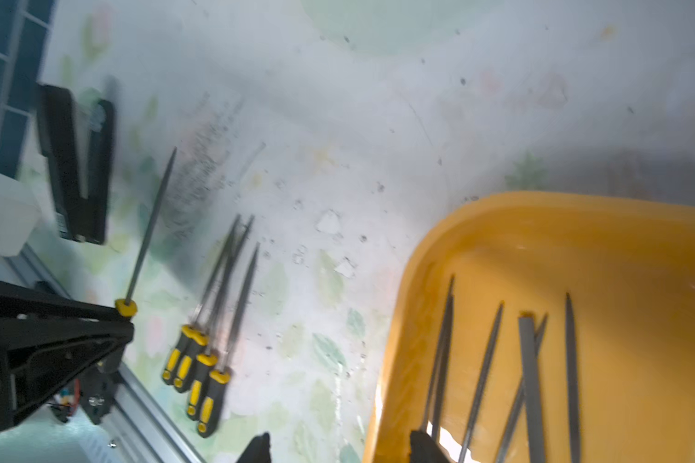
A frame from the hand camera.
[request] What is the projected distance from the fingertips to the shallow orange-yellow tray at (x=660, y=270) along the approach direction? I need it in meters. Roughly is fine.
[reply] Approximately 0.08 m.
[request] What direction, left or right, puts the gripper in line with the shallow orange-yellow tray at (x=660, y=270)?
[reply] Right.
